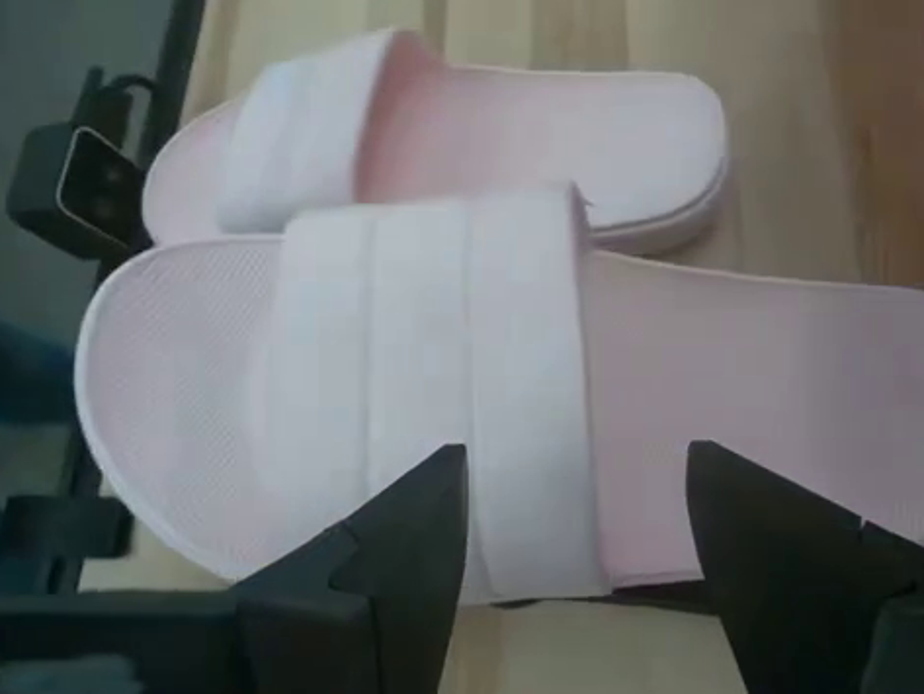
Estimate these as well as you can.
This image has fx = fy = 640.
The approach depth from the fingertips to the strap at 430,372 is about 3.4 cm.
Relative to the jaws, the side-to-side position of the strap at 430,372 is 3.1 cm left.
